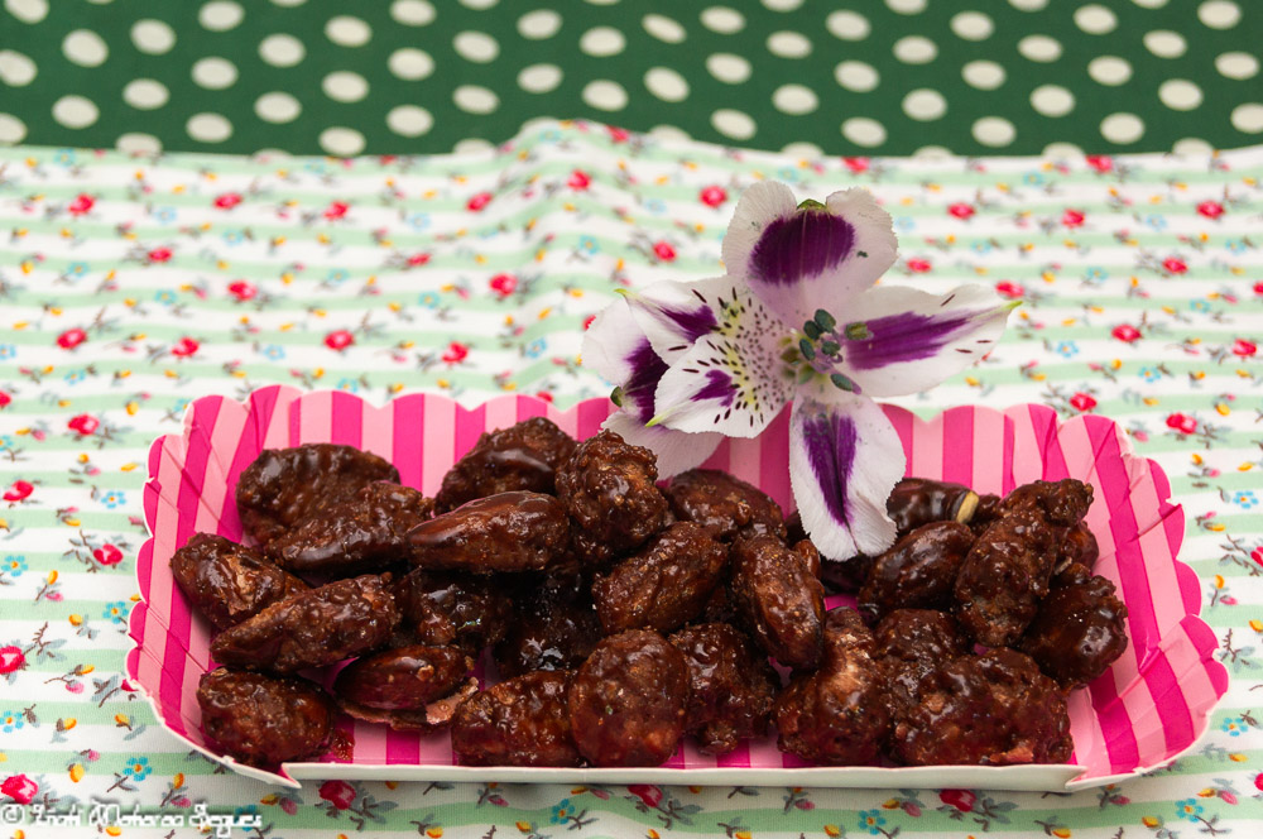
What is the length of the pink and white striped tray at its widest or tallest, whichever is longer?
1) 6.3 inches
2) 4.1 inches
1
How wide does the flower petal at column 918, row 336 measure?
0.6 inches
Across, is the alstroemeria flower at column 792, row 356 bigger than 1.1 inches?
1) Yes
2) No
1
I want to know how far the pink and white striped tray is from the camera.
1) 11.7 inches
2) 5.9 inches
1
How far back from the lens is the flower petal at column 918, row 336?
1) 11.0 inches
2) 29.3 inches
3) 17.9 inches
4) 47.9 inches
1
